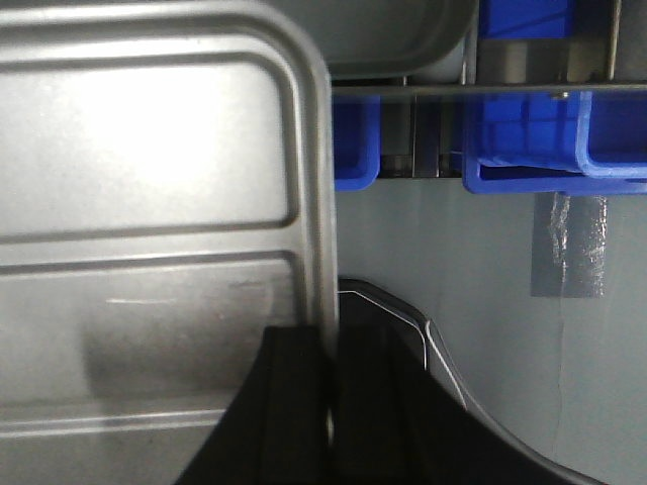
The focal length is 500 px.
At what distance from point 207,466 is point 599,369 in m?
1.143

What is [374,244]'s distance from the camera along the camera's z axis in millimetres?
964

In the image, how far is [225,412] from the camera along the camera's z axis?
8.3 centimetres

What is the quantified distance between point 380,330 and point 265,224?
0.038 meters

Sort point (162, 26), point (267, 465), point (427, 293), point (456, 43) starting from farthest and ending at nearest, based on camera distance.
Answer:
point (427, 293) → point (456, 43) → point (162, 26) → point (267, 465)

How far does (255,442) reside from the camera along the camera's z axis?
0.249ft

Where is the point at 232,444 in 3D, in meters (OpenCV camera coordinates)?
(-0.013, 0.033, 0.075)

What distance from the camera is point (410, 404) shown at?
82mm

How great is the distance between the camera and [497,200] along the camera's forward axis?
1001 millimetres

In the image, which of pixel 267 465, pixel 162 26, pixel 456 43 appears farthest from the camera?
pixel 456 43

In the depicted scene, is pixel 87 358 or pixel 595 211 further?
pixel 595 211

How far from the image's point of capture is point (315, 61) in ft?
0.370

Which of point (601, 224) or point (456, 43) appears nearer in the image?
point (456, 43)

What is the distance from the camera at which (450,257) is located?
3.062 feet

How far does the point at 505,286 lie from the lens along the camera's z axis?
92.2 cm

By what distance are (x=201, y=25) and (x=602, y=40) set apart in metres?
0.224

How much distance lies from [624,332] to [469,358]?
31.4 centimetres

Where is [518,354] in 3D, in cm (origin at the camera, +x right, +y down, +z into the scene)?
(37.2, 24.5, 96.1)

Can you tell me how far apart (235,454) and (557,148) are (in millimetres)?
508

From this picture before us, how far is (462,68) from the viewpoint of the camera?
267mm

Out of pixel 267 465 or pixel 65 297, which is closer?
pixel 267 465

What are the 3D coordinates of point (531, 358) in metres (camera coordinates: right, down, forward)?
(0.396, 0.252, 0.960)
